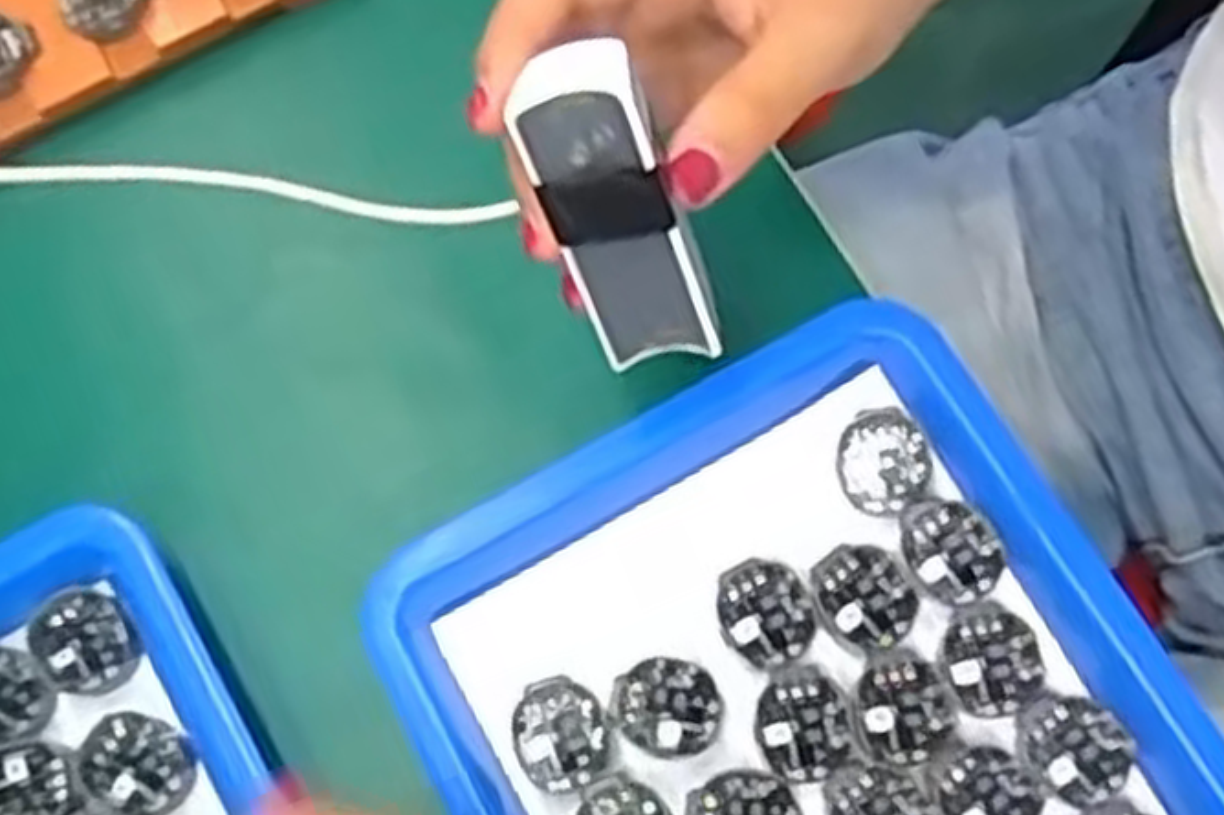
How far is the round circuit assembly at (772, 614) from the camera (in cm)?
36.4
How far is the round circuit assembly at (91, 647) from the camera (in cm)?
37.1
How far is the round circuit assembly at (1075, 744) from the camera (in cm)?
35.0
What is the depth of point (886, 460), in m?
0.37
